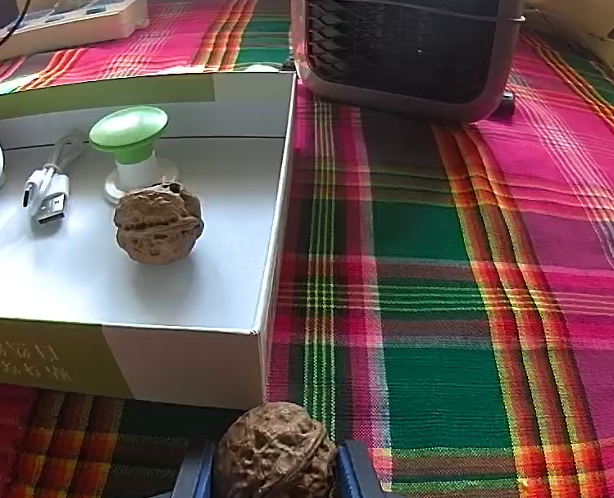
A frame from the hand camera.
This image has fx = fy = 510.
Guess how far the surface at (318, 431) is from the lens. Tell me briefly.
The distance between the lens and the surface at (318, 431) is 10.8 cm.
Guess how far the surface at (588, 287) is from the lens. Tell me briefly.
The distance between the lens and the surface at (588, 287) is 17.6 cm.
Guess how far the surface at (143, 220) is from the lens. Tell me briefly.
The distance between the lens and the surface at (143, 220) is 15.8 cm.
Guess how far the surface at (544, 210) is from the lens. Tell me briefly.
The distance between the lens and the surface at (544, 210) is 21.1 cm.
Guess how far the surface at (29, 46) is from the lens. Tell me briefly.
The distance between the lens and the surface at (29, 46) is 37.6 cm.
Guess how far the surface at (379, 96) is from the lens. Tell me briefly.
The distance between the lens and the surface at (379, 96) is 25.4 cm.
